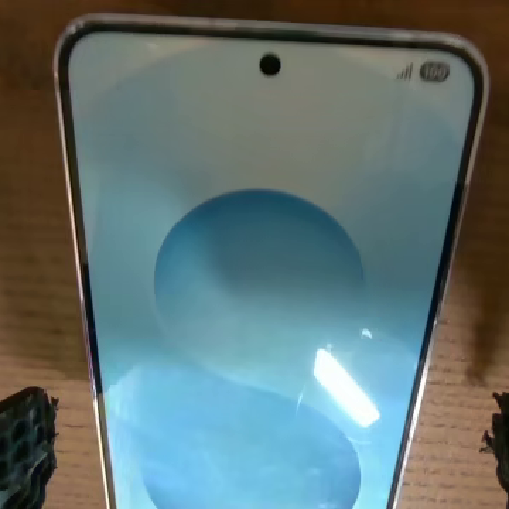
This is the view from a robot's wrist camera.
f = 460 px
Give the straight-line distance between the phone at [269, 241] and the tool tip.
38 mm
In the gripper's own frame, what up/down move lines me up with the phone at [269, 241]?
37 mm up
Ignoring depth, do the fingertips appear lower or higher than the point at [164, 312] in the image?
lower
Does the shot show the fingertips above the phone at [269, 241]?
no
